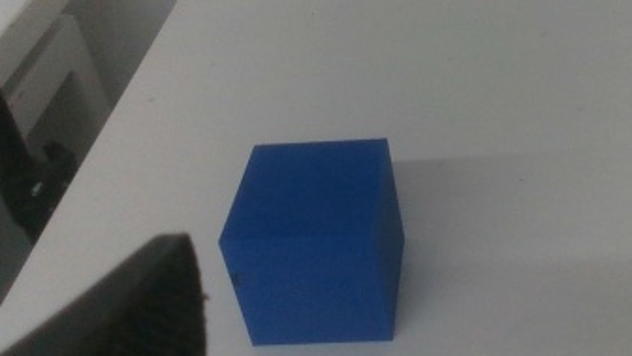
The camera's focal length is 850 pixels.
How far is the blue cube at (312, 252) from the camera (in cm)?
27.5
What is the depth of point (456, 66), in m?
0.42
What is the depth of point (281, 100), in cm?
41.1
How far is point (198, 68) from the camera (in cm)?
44.3
